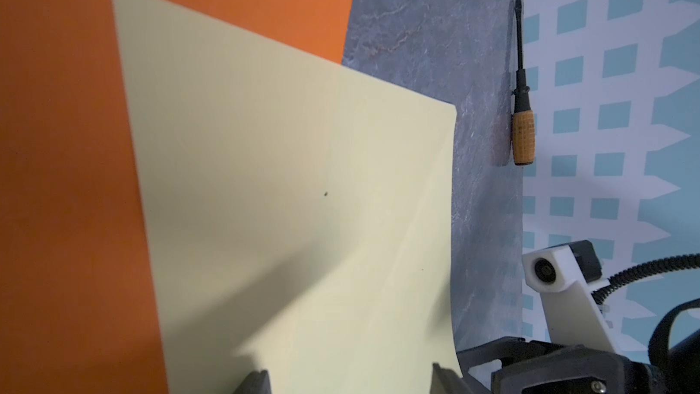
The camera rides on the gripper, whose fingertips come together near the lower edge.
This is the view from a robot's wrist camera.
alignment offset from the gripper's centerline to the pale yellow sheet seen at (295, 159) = 1.7 centimetres to the left, 6.1 centimetres up.
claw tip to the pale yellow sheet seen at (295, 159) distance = 7.5 centimetres.
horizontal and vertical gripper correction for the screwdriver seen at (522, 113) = 19.8 centimetres to the right, 4.7 centimetres up.
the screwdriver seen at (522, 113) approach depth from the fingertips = 27.6 centimetres.
